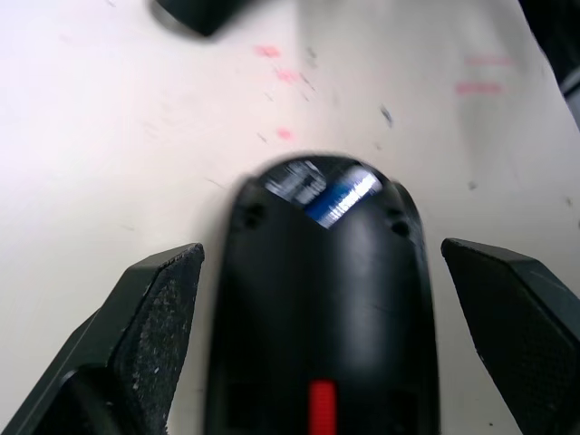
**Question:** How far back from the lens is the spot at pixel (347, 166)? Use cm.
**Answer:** 12.2 cm

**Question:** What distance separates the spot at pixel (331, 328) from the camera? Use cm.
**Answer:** 9.0 cm

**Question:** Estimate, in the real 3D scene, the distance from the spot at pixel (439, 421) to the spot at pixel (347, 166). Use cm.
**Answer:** 7.8 cm

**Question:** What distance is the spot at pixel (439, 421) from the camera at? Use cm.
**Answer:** 8.8 cm

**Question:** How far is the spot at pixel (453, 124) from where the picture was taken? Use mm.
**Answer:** 163 mm

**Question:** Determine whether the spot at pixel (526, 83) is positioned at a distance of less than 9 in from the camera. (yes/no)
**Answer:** Yes

